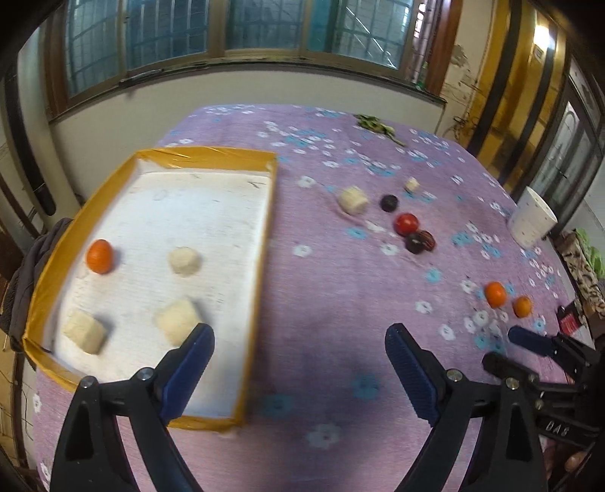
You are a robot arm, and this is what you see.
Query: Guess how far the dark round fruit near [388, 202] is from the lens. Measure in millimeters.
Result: Looks like 288 millimeters.
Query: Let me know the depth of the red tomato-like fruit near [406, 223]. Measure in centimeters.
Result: Close to 26 centimeters.
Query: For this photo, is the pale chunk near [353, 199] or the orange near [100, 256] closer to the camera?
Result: The orange is closest.
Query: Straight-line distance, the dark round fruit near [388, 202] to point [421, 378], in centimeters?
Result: Roughly 26 centimeters.
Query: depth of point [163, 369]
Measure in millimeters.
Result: The camera is 68 millimeters from point [163, 369].
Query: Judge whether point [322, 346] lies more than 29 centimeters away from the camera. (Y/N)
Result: N
